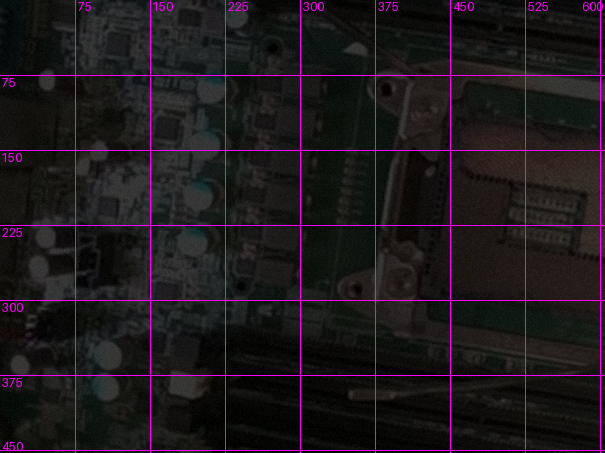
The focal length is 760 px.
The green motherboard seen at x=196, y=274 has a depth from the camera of 22 cm.
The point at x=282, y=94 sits 21 cm from the camera.
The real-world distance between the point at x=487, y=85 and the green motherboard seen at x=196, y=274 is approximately 10 cm.
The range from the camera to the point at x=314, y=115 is 20 cm.
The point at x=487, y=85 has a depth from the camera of 20 cm.
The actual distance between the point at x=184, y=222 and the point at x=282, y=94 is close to 5 cm.
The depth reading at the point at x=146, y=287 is 22 cm.
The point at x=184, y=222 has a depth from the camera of 22 cm.
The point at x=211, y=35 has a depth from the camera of 22 cm.
